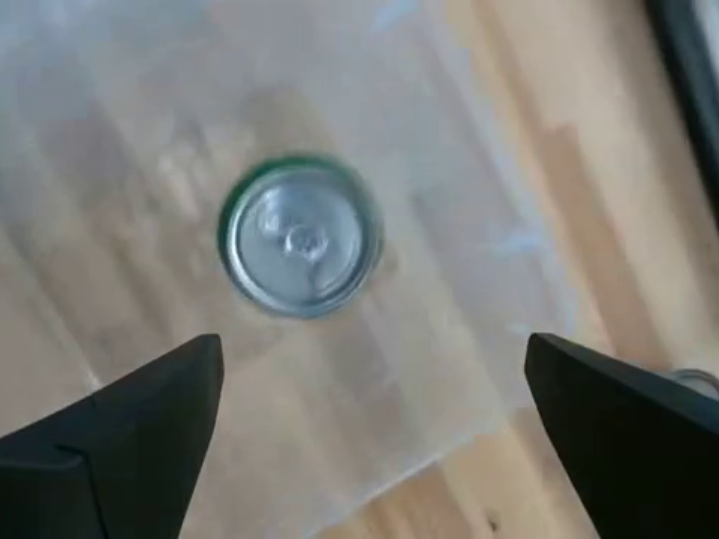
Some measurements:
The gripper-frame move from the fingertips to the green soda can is 2.4 centimeters to the left, 0.6 centimeters up and 7.1 centimeters forward.
